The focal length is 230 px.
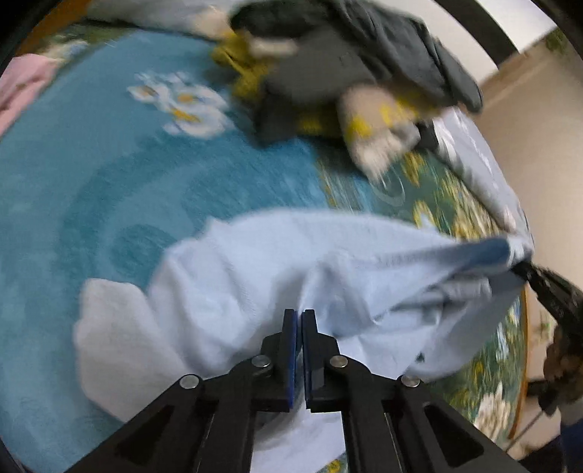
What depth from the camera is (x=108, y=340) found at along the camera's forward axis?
0.362 feet

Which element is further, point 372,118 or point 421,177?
point 421,177

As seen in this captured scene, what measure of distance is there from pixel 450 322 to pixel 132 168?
0.337 meters

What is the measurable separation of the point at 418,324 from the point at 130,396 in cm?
22.6

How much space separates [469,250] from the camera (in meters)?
0.161

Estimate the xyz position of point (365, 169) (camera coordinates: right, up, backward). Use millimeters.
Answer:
(94, 87, -277)

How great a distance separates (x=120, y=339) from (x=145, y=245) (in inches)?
3.03

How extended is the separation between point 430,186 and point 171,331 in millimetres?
459

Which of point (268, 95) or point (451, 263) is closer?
point (451, 263)

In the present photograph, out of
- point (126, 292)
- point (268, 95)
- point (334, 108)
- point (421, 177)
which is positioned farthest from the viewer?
point (421, 177)

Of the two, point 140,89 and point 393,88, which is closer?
point 140,89

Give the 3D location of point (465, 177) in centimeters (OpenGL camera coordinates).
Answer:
(45.6, 16.8, -47.1)

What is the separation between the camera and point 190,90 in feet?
0.819

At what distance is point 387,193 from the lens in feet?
1.006

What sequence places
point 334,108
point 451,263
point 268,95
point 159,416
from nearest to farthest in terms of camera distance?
point 159,416 → point 451,263 → point 268,95 → point 334,108

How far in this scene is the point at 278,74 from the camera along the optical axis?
204 mm

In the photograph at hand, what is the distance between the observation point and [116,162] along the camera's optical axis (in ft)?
0.571

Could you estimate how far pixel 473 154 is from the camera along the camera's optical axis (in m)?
0.504

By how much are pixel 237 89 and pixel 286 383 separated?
1.038ft

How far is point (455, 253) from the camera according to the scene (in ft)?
0.539

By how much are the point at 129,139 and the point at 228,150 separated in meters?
0.117

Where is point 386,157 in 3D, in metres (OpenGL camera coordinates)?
(0.129, 0.110, -0.284)

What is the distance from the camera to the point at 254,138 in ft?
0.823
